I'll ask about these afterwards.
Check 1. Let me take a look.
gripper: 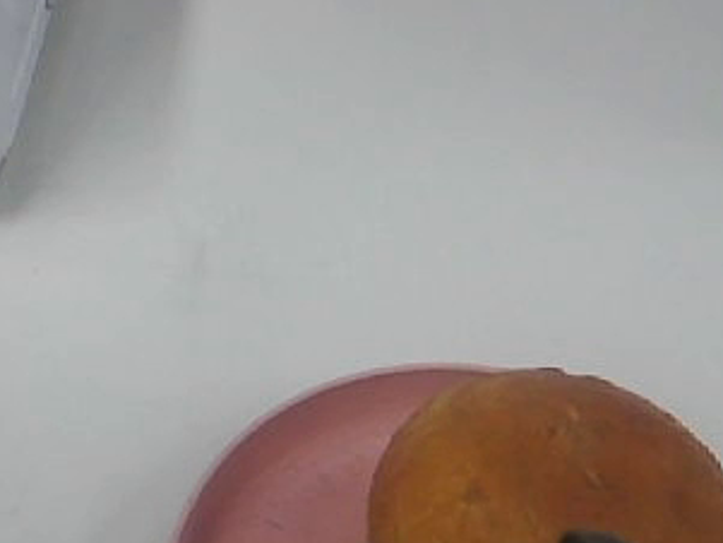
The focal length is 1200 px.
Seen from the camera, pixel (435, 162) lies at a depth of 23 inches.
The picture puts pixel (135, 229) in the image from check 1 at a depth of 21 inches.
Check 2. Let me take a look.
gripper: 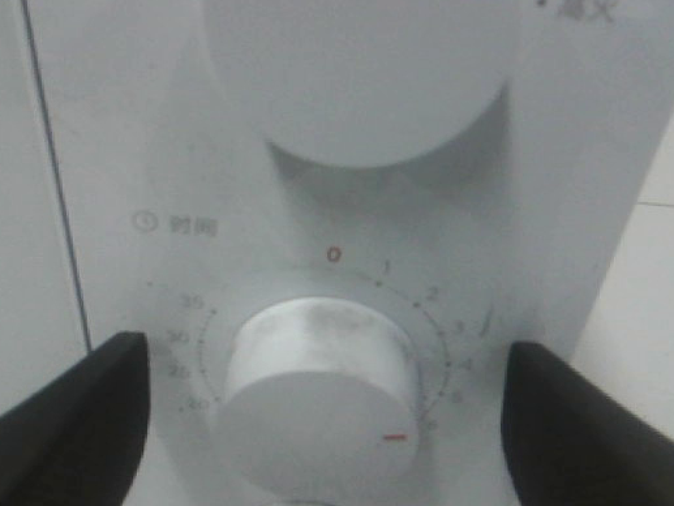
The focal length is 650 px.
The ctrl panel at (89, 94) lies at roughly 4 inches from the camera.
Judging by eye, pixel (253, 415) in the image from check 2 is 4 inches from the camera.
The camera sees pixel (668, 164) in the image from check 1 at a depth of 23 inches.
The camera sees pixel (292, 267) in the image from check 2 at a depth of 4 inches.
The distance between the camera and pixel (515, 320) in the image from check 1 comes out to 20 inches.
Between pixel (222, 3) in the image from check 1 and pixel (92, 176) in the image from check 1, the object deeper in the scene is pixel (222, 3) in the image from check 1.
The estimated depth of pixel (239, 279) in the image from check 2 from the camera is 4 inches.
